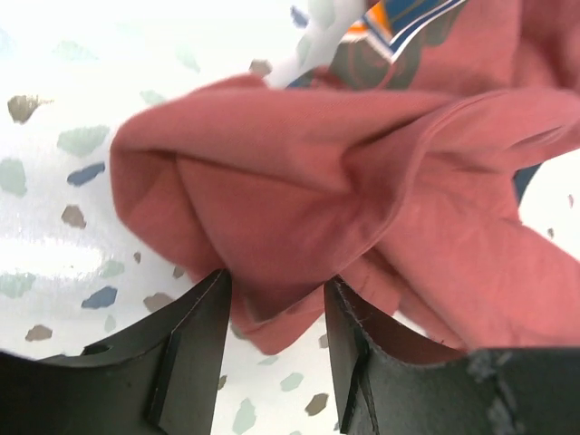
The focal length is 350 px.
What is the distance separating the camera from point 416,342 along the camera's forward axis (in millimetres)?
77

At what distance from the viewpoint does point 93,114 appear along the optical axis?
0.494 feet

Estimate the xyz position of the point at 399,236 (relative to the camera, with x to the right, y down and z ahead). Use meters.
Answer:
(0.048, 0.007, 0.163)

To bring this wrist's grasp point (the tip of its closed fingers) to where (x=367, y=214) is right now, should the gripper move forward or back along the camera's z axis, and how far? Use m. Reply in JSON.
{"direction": "back", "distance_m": 0.020}

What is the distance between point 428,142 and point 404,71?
0.190ft

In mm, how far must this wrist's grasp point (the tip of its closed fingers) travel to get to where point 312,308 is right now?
40

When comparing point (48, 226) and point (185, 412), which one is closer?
point (185, 412)

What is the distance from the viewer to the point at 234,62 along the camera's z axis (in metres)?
0.17

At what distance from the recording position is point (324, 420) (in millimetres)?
216

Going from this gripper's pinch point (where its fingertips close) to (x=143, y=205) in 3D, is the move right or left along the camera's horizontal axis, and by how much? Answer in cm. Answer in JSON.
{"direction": "left", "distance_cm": 5.2}

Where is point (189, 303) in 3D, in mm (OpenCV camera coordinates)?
(-31, 24, 104)

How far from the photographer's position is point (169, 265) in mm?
171

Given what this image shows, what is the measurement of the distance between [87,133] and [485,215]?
0.21 m

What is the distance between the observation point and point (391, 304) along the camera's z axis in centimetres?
18.0

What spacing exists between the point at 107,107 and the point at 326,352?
17.1cm

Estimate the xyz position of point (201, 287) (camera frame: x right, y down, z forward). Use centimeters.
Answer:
(-3.2, 2.3, 11.8)

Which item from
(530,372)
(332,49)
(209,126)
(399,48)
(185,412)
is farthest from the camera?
(332,49)

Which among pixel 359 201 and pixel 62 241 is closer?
pixel 359 201

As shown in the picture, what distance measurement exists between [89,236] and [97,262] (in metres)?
0.01

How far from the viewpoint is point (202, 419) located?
3.88 inches

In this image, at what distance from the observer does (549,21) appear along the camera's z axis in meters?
0.17

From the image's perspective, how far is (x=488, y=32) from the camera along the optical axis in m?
0.16

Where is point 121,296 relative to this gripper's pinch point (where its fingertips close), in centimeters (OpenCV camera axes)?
(-7.4, 1.2, 1.8)

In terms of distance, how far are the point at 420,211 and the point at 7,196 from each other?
0.18m

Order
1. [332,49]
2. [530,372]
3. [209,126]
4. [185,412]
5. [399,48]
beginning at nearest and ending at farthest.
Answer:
[530,372]
[185,412]
[209,126]
[399,48]
[332,49]

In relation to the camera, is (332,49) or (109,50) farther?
(332,49)

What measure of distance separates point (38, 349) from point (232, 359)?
9.0 cm
